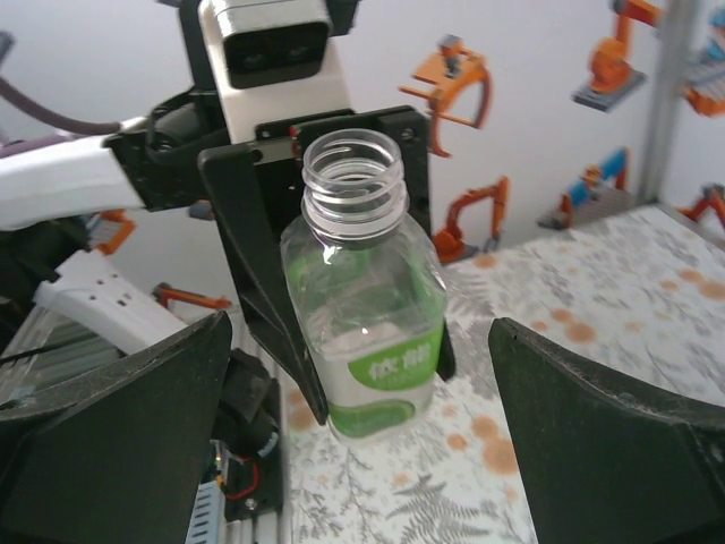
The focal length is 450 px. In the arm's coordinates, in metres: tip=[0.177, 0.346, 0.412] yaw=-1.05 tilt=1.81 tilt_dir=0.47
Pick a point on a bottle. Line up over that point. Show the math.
Bottle: pixel (368, 329)
Going straight down, the gripper lands at: (368, 356)
Offset right in the image ~ 0.002 m
Offset up in the image ~ 0.007 m
Image right, in the arm's axes = (cos(yaw), sin(yaw)) = (cos(-1.05), sin(-1.05)) = (0.498, -0.867)
Image up, in the arm's axes = (-sin(yaw), cos(yaw)) = (0.867, 0.498)
Move = offset right * image right + offset up * image up = 0.002 * (0.498, -0.867) + 0.007 * (0.867, 0.498) = (0.007, 0.002) m
Target = tip + move = (0.177, 0.346) + (0.007, 0.002) = (0.184, 0.348) m
Distance to move = sqrt(0.007**2 + 0.002**2) = 0.007 m
Lined up to begin with (within 0.02 m)? 0.007 < 0.02, so yes
